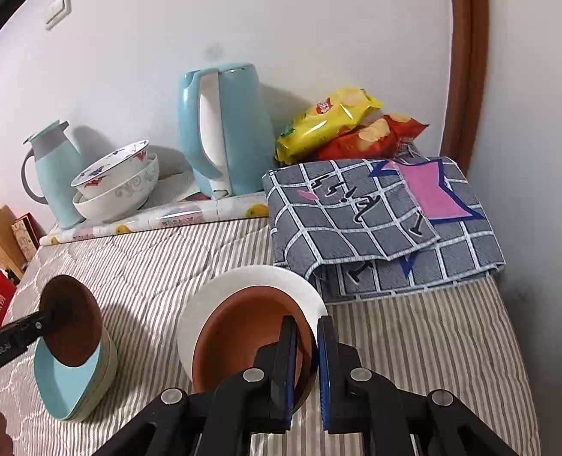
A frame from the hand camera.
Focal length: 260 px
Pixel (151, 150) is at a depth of 525mm.
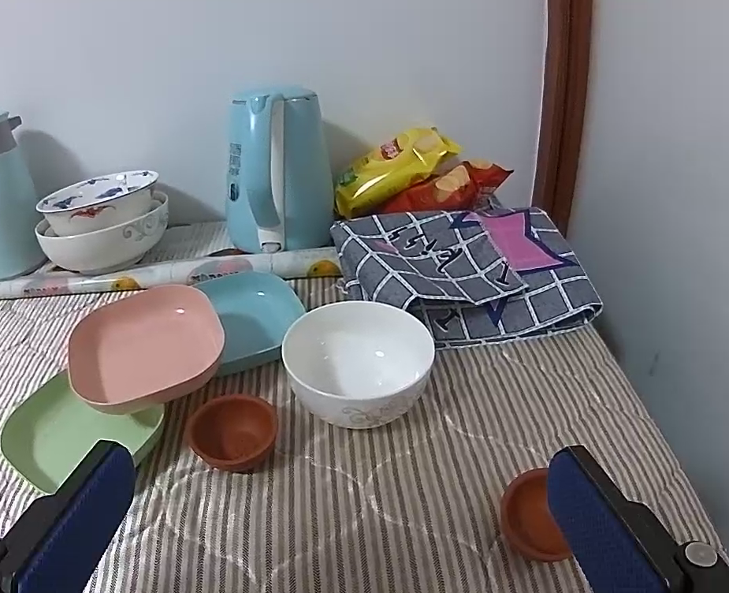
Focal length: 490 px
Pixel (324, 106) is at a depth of 676mm.
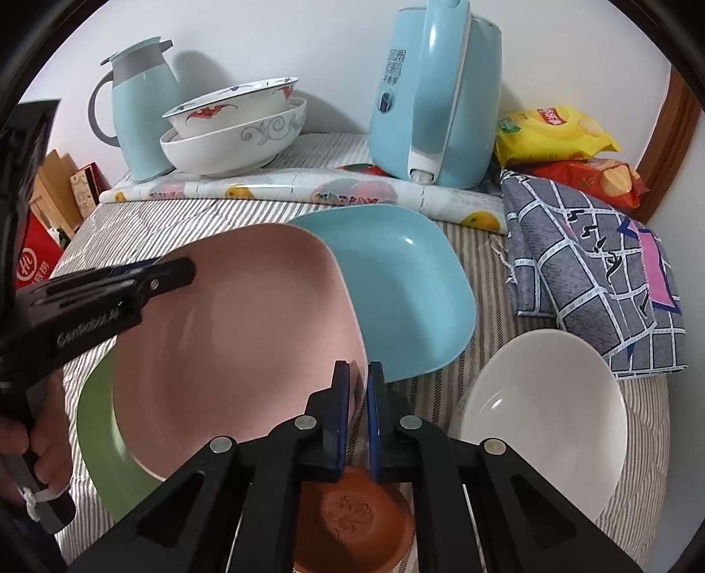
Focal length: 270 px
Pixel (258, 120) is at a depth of 215mm.
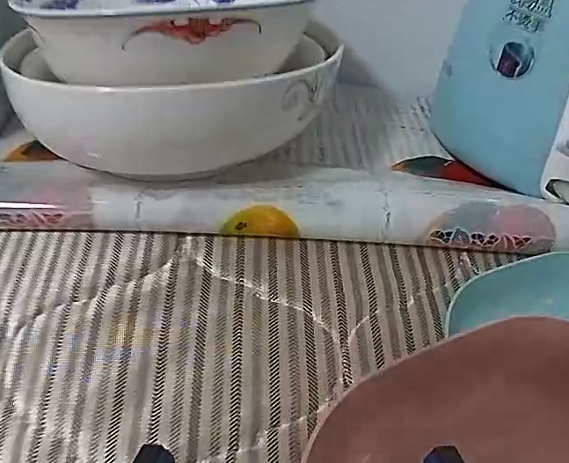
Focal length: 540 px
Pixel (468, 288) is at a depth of 232mm.
